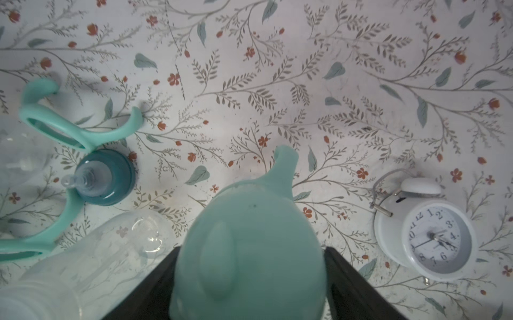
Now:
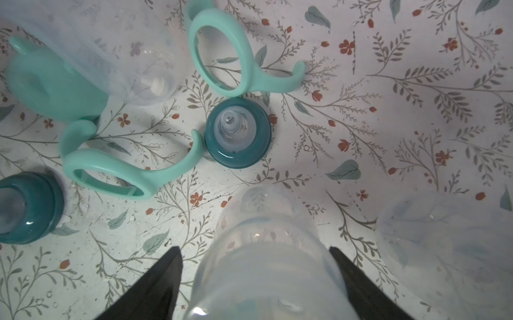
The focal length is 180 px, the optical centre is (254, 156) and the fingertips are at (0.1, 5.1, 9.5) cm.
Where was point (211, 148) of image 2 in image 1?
[84, 198]
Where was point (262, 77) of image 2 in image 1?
[95, 136]
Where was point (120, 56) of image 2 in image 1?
out of view
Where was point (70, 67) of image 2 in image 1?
out of view
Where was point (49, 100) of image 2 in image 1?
out of view
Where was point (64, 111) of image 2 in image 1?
out of view
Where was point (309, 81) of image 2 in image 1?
[153, 116]
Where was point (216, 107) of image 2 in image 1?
[78, 166]
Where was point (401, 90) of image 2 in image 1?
[222, 100]
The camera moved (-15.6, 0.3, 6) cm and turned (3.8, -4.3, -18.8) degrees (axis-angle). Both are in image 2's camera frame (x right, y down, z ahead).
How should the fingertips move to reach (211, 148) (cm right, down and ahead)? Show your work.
Match in image 1: (84, 198)
Lens distortion: small
Corrected for the turn = (84, 198) rotated by (-3.8, 4.3, 18.8) degrees = (101, 155)
Disparity in x = 101 - 211 = -110 px
Pixels from centre = 101 - 254 = -153 px
Depth = (focal length · move right - pixels from centre · move ahead) / disparity = (180 · (-15.6) - (-153) · 6) / (-110) = (-2808 - (-918)) / (-110) = -1890 / (-110) = 17.2 cm
Right of the camera = (x - centre x) · depth / focal length = (211 - 254) · 17.2 / 180 = -4.1 cm
Down from the camera = (y - centre y) · depth / focal length = (148 - 156) · 17.2 / 180 = -0.8 cm
Offset = (right, down, depth) - fingertips = (-4.1, -0.8, 17.2) - (0.1, 5.1, 9.5) = (-4.2, -5.9, 7.7) cm
Is that point where the fingertips would close? no
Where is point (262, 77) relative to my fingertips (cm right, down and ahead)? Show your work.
Match in image 1: (95, 136)
Lens distortion: small
Corrected for the turn = (95, 136) rotated by (-3.8, 4.3, 18.8) degrees = (131, 104)
Disparity in x = 131 - 262 = -131 px
Pixels from centre = 131 - 254 = -123 px
Depth = (focal length · move right - pixels from centre · move ahead) / disparity = (180 · (-15.6) - (-123) · 6) / (-131) = (-2808 - (-738)) / (-131) = -2070 / (-131) = 15.8 cm
Right of the camera ≈ 0.7 cm
Down from the camera ≈ -6.6 cm
Offset = (right, down, depth) - fingertips = (0.7, -6.6, 15.8) - (0.1, 5.1, 9.5) = (0.6, -11.7, 6.3) cm
Is that point where the fingertips would close? no
